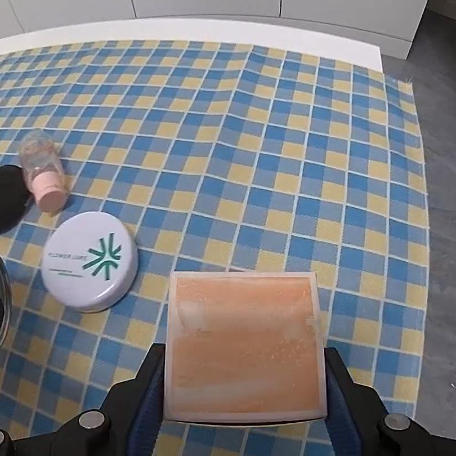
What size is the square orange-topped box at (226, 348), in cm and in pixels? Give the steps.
Real size ≈ 4.9 cm
Edge pixels: (166, 348), (322, 348)
Size in the image = 322 - 166 = 156 px
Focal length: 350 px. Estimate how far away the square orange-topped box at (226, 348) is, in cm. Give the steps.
Distance = focal length × real size / size in the image = 350 × 4.9 / 156 = 11.0 cm
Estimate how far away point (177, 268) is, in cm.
19.0
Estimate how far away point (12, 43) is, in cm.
29.8
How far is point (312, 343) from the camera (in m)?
0.105
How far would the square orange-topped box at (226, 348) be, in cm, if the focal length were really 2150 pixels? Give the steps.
Distance = focal length × real size / size in the image = 2150 × 4.9 / 156 = 67.5 cm
